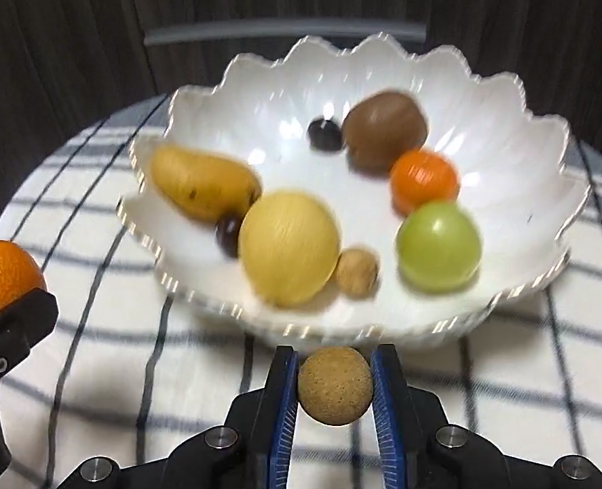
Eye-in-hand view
In this picture, how far from the camera is the pear at pixel column 202, row 182 (m)? Roughly is fine.
0.26 m.

In this picture, how far from the camera is the bowl at pixel column 531, row 135 (m)? Roughly is fine.
0.25 m.

In this picture, how far from the camera is the yellow round fruit at pixel column 288, row 247 (m)? Roughly is fine.
0.21 m.

In this picture, how far from the camera is the kiwi at pixel column 385, row 131 (m)? Roughly is fine.
0.28 m.

In this picture, how far from the camera is the green fruit at pixel column 438, row 245 (m)? Roughly is fine.
0.21 m.

In this picture, how far from the camera is the small tan round fruit at pixel column 332, row 384 (m)? Roughly is fine.
0.11 m.

How far is it from the small mandarin at pixel column 424, row 182 over to the yellow round fruit at pixel column 288, row 247 (m)? Roughly is fine.
0.10 m.

Please compare pixel column 556, row 174 and pixel column 130, row 285 and say which is nearer to the camera.
Pixel column 556, row 174.

